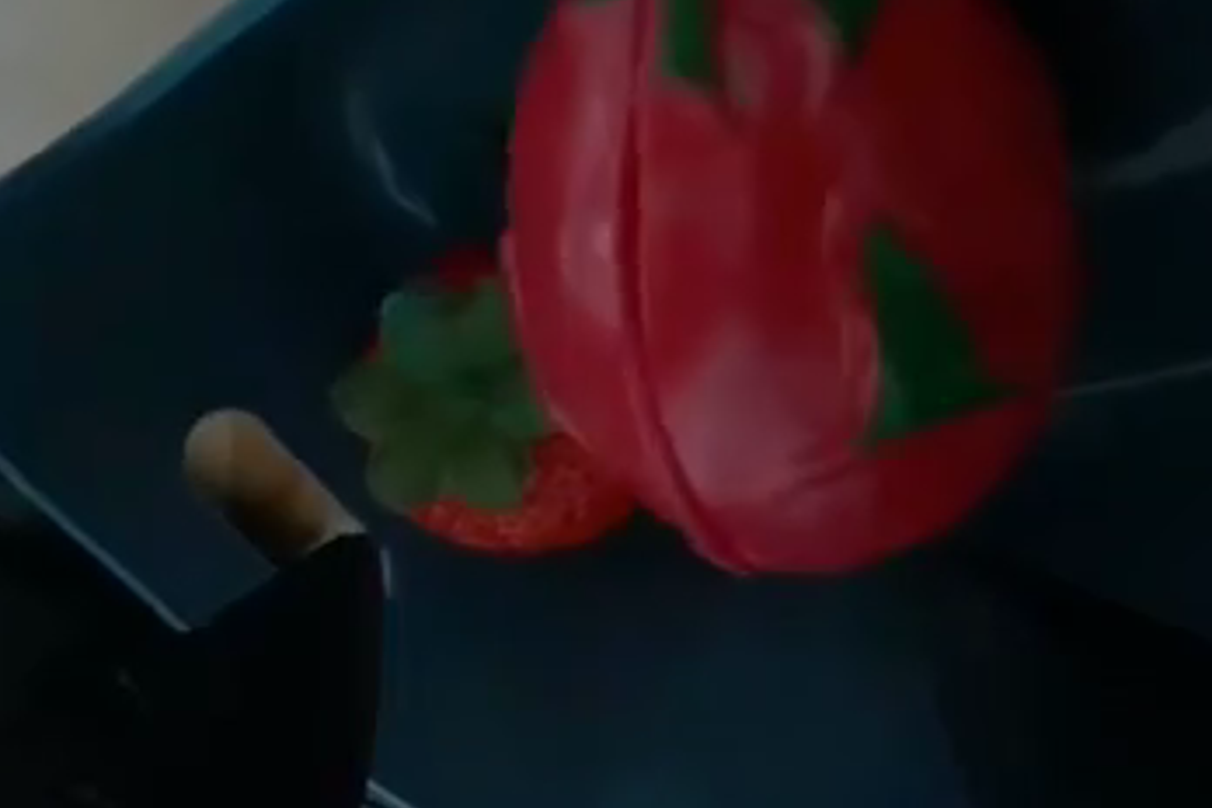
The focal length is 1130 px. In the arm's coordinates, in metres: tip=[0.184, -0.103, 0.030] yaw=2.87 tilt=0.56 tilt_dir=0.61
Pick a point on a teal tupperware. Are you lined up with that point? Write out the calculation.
Teal tupperware: pixel (123, 217)
Spot straight below the gripper: (766, 323)
Offset right in the image ≈ -0.065 m
Offset up in the image ≈ 0.020 m
Image right, in the arm's axes = (cos(yaw), sin(yaw)) = (cos(2.87), sin(2.87)) = (-0.963, 0.268)
Image up, in the arm's axes = (-sin(yaw), cos(yaw)) = (-0.268, -0.963)
Move = offset right × image right + offset up × image up = -0.065 × (-0.963, 0.268) + 0.020 × (-0.268, -0.963) = (0.057, -0.037) m
New position = tip + move = (0.184, -0.103) + (0.057, -0.037) = (0.241, -0.140) m
Length of the move = √(0.057² + (-0.037)²) = 0.068 m
Lined up (within 0.02 m)? 0.068 ≥ 0.02, so no
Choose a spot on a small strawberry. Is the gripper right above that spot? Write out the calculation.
Small strawberry: pixel (475, 444)
Spot straight below the gripper: (766, 323)
Offset right in the image ≈ -0.024 m
Offset up in the image ≈ 0.003 m
Image right, in the arm's axes = (cos(yaw), sin(yaw)) = (cos(2.87), sin(2.87)) = (-0.963, 0.268)
Image up, in the arm's axes = (-sin(yaw), cos(yaw)) = (-0.268, -0.963)
Move = offset right × image right + offset up × image up = -0.024 × (-0.963, 0.268) + 0.003 × (-0.268, -0.963) = (0.022, -0.009) m
New position = tip + move = (0.184, -0.103) + (0.022, -0.009) = (0.206, -0.112) m
Length of the move = √(0.022² + (-0.009)²) = 0.024 m
Lined up (within 0.02 m)? 0.024 ≥ 0.02, so no
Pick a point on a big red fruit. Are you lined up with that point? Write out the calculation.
Big red fruit: pixel (788, 217)
Spot straight below the gripper: (766, 323)
Offset right in the image ≈ 0.006 m
Offset up in the image ≈ 0.045 m
Image right, in the arm's axes = (cos(yaw), sin(yaw)) = (cos(2.87), sin(2.87)) = (-0.963, 0.268)
Image up, in the arm's axes = (-sin(yaw), cos(yaw)) = (-0.268, -0.963)
Move = offset right × image right + offset up × image up = 0.006 × (-0.963, 0.268) + 0.045 × (-0.268, -0.963) = (-0.018, -0.042) m
New position = tip + move = (0.184, -0.103) + (-0.018, -0.042) = (0.166, -0.145) m
Length of the move = √((-0.018)² + (-0.042)²) = 0.046 m
Lined up (within 0.02 m)? 0.046 ≥ 0.02, so no
